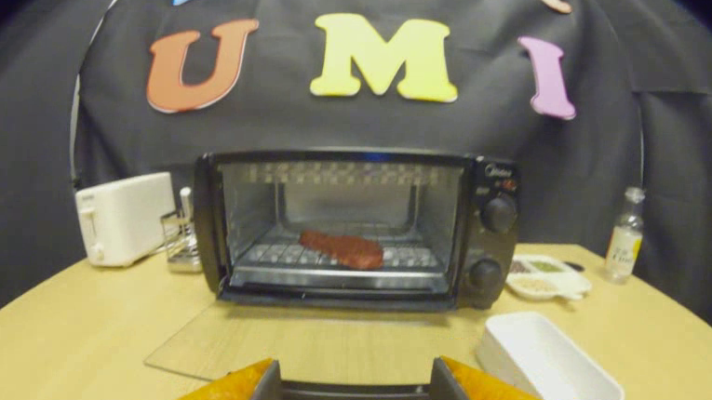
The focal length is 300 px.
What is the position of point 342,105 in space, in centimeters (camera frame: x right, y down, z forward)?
(-3.2, -25.2, 65.9)

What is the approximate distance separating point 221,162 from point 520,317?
35.1 centimetres

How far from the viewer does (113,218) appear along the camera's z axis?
38.4 centimetres

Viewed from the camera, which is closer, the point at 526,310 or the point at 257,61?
the point at 526,310

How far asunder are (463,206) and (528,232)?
0.556m

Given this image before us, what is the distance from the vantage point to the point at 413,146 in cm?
67.4

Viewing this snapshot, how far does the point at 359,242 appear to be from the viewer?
1.201ft

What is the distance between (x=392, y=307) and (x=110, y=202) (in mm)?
484

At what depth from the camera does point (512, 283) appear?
0.371m

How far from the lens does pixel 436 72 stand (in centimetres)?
66.3

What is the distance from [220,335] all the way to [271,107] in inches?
22.29

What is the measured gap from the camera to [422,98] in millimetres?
666

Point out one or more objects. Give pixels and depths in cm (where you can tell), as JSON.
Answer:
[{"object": "black toaster oven", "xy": [359, 229]}, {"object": "small glass holder", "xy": [182, 233]}, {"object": "white rectangular tray", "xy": [545, 361], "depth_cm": 19.6}, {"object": "clear bottle", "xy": [625, 235]}, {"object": "white toaster", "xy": [122, 218], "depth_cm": 39.8}, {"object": "small divided dish", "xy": [545, 275], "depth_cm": 38.8}]

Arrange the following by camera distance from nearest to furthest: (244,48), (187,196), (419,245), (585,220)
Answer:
(187,196)
(419,245)
(244,48)
(585,220)

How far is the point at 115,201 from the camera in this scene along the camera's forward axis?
38.6 cm

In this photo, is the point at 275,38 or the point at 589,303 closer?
the point at 589,303

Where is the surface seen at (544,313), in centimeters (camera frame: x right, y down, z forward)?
(24.8, 15.7, 30.3)

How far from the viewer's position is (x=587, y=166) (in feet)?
2.239
